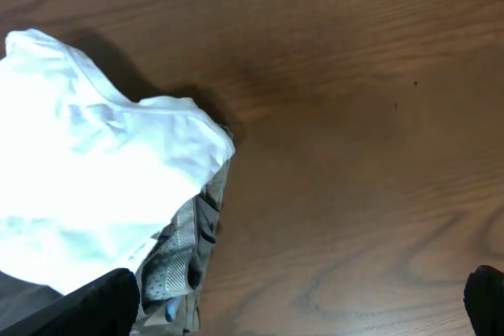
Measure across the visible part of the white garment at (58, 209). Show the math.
Physical size ≈ 19.1 cm
Endpoints: (27, 280), (113, 87)
Size in the image = √((113 - 27)² + (280 - 87)²) = 211 px
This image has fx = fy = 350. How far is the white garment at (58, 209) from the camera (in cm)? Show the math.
Distance = focal length · physical size / size in the image = 350 · 19.1 / 211 = 31.7 cm
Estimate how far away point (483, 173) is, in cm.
40.3
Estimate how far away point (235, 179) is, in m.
0.42
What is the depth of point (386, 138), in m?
0.42
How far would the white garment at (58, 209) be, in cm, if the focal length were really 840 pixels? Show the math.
Distance = focal length · physical size / size in the image = 840 · 19.1 / 211 = 76.0 cm
